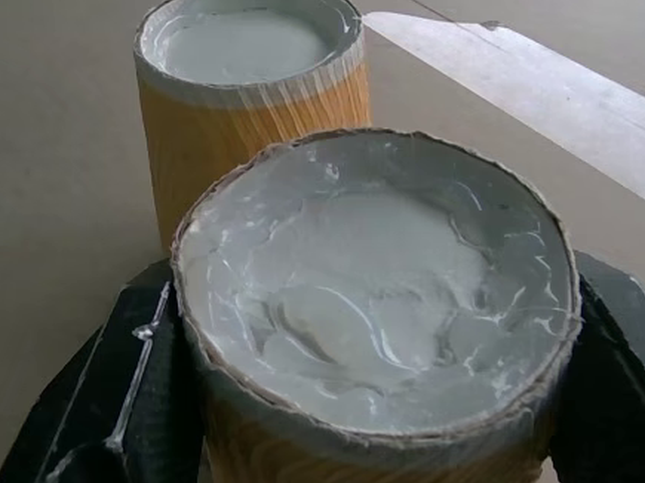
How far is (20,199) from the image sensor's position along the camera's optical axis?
0.694 ft

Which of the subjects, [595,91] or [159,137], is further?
[595,91]

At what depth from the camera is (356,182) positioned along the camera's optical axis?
0.091 metres

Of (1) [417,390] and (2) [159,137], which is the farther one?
(2) [159,137]

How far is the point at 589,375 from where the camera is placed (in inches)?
2.89

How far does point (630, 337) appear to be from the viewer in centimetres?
6.9

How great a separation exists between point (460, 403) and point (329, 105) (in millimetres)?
81

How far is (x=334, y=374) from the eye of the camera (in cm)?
7.0

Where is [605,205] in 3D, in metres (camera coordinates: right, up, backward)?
(0.096, 0.013, -0.200)

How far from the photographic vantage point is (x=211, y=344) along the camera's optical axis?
0.236ft

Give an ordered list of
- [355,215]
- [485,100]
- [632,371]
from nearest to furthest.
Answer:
1. [632,371]
2. [355,215]
3. [485,100]

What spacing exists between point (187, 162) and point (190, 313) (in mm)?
68

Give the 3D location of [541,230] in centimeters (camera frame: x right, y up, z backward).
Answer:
(3.0, 0.2, -8.0)

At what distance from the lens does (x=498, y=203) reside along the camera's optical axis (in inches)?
3.34

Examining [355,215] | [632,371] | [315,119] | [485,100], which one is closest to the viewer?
[632,371]

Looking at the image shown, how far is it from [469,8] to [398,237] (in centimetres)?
25.2

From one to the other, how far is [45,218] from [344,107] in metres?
0.129

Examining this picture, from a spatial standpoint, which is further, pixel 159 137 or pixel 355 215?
pixel 159 137

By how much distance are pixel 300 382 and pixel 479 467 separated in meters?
0.022

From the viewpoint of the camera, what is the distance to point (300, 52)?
0.440 ft

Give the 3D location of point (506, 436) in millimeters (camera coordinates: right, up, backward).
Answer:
(20, -21, -66)

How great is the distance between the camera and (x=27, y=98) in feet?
0.823

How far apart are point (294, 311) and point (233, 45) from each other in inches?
3.32
